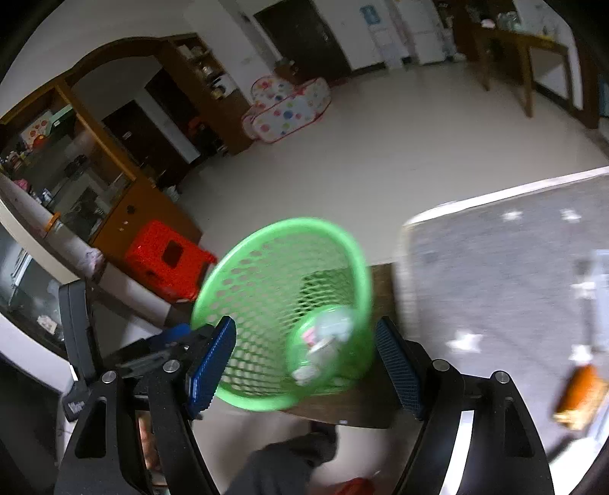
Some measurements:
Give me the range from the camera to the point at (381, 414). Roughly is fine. The depth is 34 cm.
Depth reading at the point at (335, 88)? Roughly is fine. Approximately 308 cm.
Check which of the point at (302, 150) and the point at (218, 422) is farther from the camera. Looks like the point at (302, 150).
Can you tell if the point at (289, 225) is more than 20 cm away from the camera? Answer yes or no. Yes
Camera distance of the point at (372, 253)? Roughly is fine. The camera is 105 cm from the point at (372, 253).
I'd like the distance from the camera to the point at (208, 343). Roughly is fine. About 9 cm from the camera.
